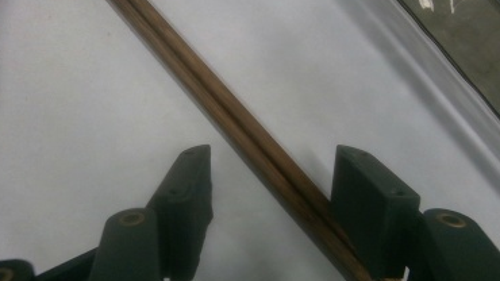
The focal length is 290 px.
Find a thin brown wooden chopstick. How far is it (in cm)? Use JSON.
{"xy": [287, 177], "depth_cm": 11.1}
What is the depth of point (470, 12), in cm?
10.5
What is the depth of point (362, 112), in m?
0.121
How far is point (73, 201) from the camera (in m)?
0.106
